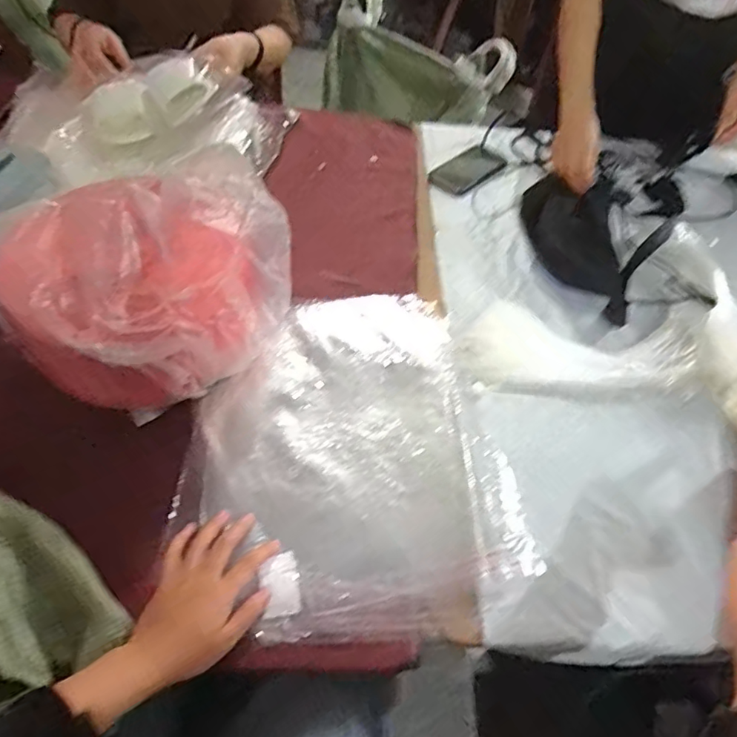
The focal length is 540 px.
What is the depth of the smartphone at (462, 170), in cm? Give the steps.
Opposite edges: (437, 188), (496, 154)
Actual span across the view ≈ 13.0 cm
Apparent span = √((496 - 437)² + (188 - 154)²) = 68 px
Distance = focal length × actual span / apparent span = 540 × 13.0 / 68 = 103.2 cm
